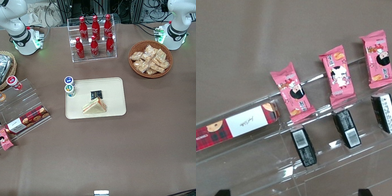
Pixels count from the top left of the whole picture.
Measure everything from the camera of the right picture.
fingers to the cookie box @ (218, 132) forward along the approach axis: 26.9cm
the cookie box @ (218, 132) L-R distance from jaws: 17.1cm left
